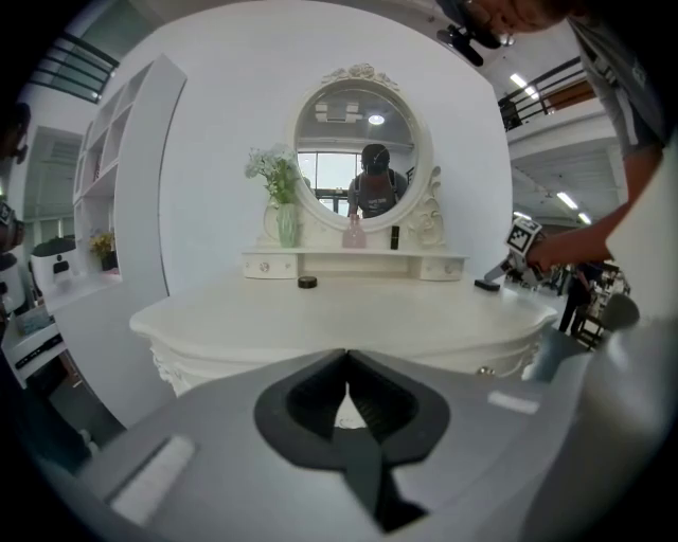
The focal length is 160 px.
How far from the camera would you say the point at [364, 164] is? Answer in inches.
20.5 in
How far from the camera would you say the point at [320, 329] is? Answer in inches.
9.5 in
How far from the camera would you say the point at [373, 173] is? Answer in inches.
20.7 in
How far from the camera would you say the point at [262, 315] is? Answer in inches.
10.5 in
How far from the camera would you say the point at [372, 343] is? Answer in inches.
8.4 in
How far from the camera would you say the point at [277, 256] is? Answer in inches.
17.2 in
